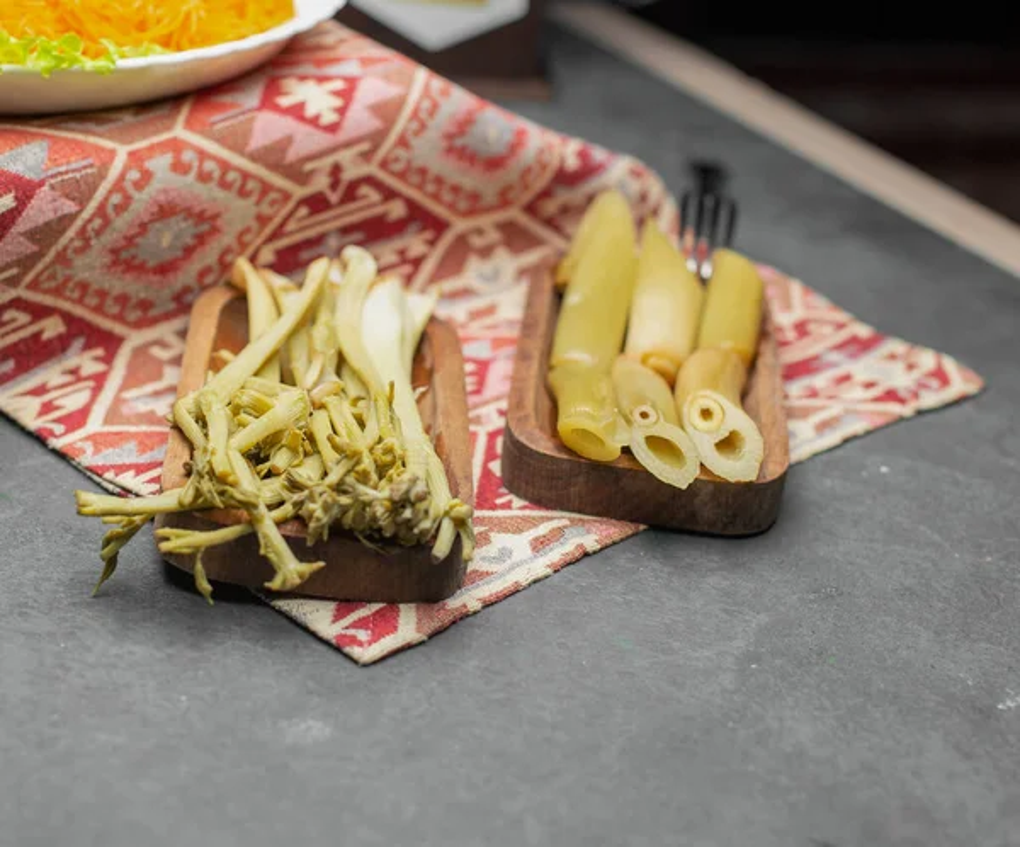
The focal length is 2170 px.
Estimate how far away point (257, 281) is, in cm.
110.4
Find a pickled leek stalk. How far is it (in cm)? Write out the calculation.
Location: (595, 330)
Edges: (582, 453), (609, 194)
Size in pixels = √((609 - 582)² + (453 - 194)²) = 260 px
True size ≈ 13.2 cm
Depth = focal length · true size / size in pixels = 2170 · 13.2 / 260 = 110.2 cm
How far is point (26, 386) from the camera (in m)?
1.082
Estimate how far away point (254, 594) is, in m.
0.954
